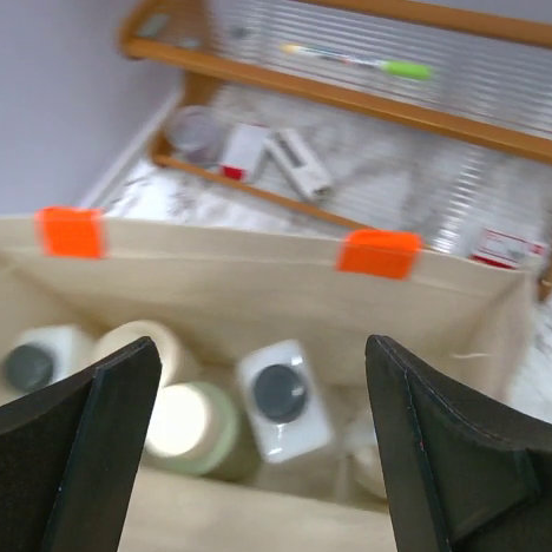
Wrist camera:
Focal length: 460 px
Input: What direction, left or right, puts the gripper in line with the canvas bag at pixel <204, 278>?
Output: Left.
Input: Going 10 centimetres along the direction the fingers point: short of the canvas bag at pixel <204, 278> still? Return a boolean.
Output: True
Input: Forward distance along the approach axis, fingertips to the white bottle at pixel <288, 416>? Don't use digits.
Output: Four centimetres.
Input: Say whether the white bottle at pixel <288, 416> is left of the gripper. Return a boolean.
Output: False
